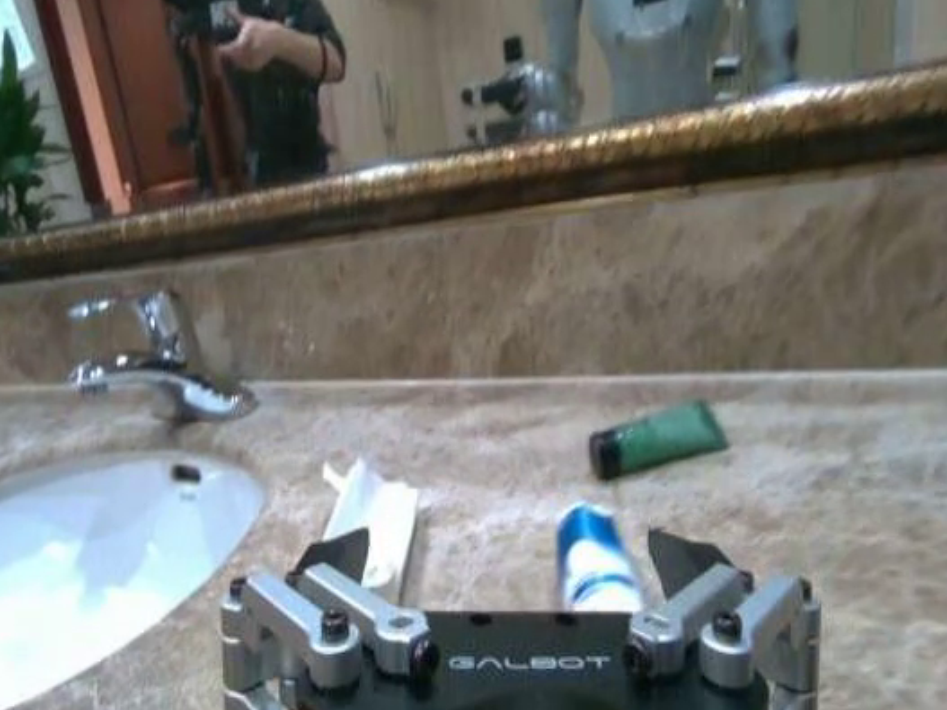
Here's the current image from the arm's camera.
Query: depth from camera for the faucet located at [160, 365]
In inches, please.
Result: About 24.7 in.
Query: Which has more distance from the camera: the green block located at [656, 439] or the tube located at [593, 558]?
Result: The green block.
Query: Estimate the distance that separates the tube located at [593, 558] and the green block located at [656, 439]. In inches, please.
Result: About 5.9 in.
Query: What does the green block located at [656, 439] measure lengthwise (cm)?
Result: About 9.9 cm.
